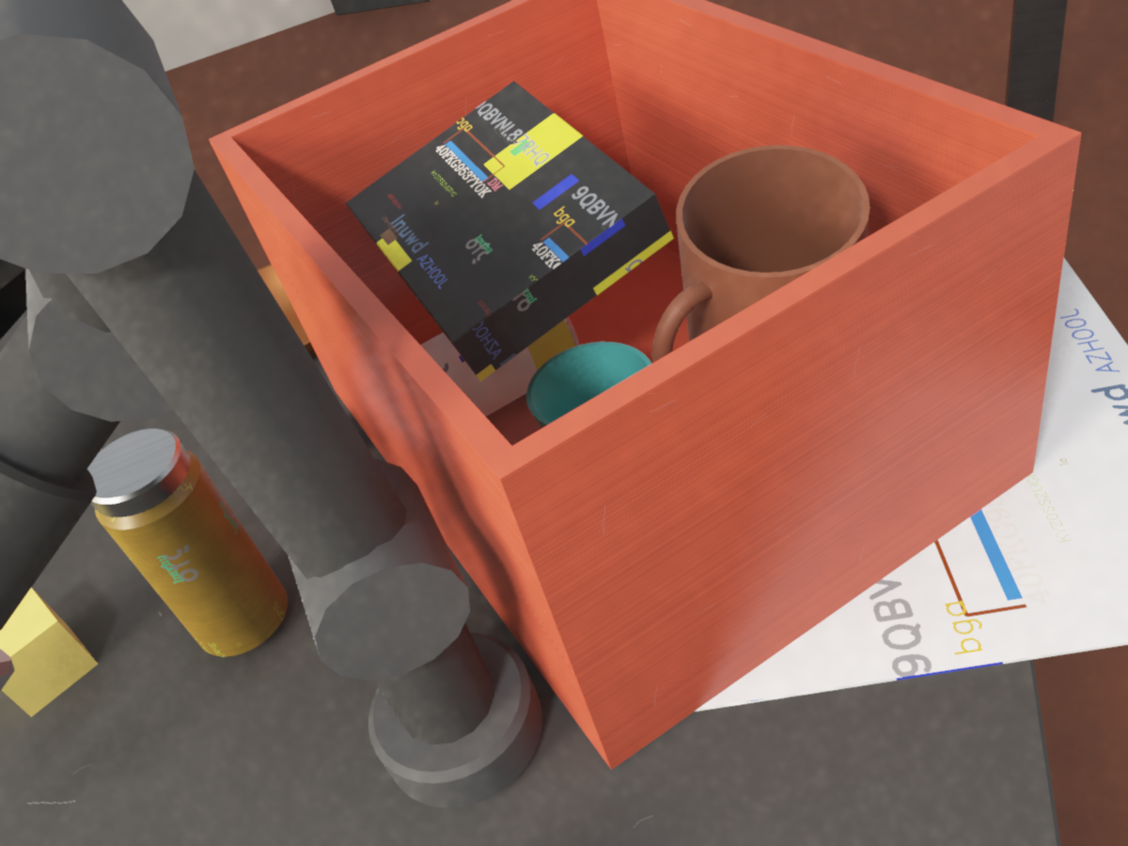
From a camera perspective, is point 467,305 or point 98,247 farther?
point 467,305

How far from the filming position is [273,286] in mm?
892

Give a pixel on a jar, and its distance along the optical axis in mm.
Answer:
(187, 541), 554 mm

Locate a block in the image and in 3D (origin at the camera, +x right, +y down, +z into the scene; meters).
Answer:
[41, 654], at (-0.317, 0.141, 0.615)

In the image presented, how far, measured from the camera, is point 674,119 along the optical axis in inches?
28.19

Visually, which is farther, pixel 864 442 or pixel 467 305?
pixel 467 305

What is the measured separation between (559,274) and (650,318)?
0.729 feet

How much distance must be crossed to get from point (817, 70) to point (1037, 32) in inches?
65.63

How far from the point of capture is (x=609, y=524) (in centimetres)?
41.3

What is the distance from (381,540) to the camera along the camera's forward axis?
415mm

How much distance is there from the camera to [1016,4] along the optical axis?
1.902 meters

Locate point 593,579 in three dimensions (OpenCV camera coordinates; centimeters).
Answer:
(1.2, 6.6, 42.6)

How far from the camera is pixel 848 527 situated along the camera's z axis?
0.513 metres

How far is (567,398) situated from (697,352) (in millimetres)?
261

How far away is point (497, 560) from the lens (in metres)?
0.484

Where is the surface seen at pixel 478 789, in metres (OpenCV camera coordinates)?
(-0.043, 0.184, 0.508)

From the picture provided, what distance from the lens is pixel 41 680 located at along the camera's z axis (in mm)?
621

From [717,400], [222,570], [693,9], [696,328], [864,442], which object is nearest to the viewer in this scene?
[717,400]

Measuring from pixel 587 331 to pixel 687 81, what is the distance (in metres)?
0.197
